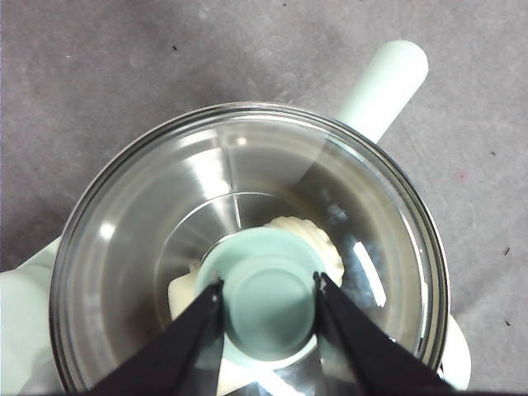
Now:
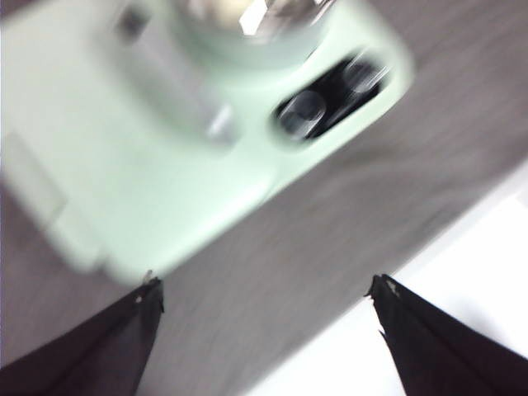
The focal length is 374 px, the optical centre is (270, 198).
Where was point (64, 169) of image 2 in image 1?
out of view
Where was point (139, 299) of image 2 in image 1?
on the gripper
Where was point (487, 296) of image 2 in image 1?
out of view
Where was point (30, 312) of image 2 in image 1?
out of view
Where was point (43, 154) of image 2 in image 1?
out of view
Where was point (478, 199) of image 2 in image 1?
out of view
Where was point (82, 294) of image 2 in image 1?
out of view
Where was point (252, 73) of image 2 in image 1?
out of view
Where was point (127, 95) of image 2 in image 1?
out of view
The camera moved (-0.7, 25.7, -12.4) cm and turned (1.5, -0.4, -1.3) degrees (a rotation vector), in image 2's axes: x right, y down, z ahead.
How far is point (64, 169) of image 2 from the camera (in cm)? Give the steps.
In image 1: out of view, so can't triangulate
Depth ≈ 30.9 cm
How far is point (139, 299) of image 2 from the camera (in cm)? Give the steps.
In image 1: it moves with the camera, so can't triangulate
Depth ≈ 10.4 cm
